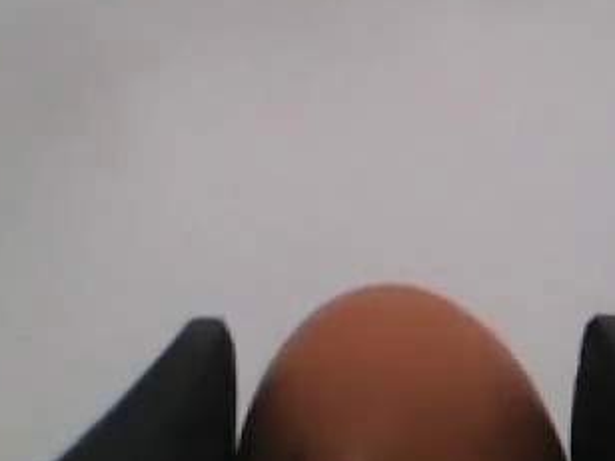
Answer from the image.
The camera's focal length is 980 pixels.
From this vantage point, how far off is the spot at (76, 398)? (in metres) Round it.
0.56 metres
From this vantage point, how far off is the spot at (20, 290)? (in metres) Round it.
0.57 metres
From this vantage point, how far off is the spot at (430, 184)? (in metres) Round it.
0.42 metres
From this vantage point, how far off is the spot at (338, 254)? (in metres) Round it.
0.46 metres
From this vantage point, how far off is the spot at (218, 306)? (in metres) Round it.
0.50 metres
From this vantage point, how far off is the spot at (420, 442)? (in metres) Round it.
0.10 metres
